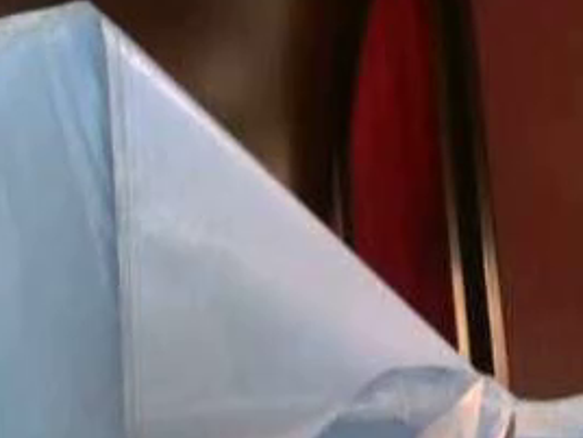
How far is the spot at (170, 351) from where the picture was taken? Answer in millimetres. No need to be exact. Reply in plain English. About 236 mm.
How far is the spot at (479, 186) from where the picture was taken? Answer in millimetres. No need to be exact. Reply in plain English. About 311 mm.
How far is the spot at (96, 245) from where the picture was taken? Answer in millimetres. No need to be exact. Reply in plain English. About 239 mm.
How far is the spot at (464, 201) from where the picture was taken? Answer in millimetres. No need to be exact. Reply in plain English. About 337 mm.
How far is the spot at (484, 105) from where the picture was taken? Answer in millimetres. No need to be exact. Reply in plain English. About 314 mm.
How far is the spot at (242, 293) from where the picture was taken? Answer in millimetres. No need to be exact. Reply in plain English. About 233 mm.
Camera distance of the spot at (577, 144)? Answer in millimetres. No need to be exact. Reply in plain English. Around 310 mm.
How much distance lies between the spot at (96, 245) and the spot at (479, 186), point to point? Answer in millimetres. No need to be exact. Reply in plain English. I'd say 163 mm.
